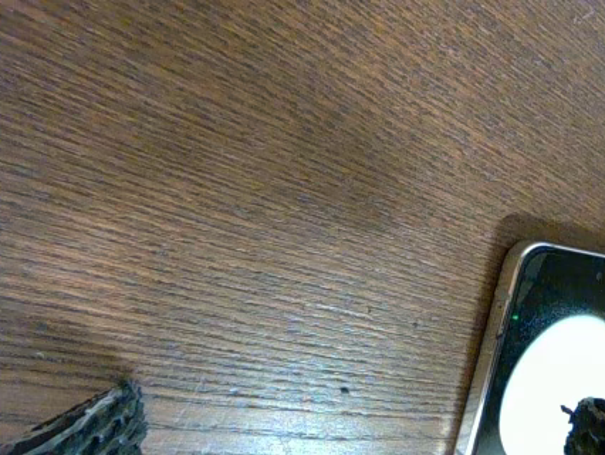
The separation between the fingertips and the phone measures 0.087 m.
